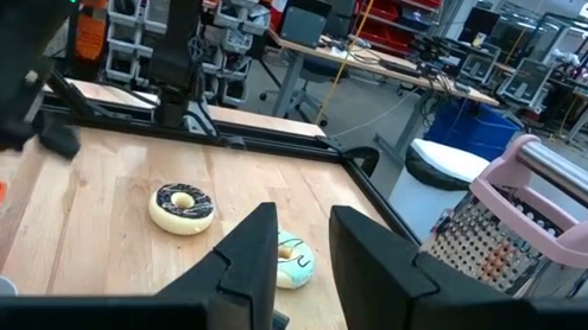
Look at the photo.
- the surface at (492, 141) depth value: 296.9 centimeters
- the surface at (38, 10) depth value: 23.6 centimeters
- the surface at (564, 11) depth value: 477.8 centimeters
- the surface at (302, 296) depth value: 46.3 centimeters
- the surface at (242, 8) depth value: 208.0 centimeters
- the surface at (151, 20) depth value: 212.8 centimeters
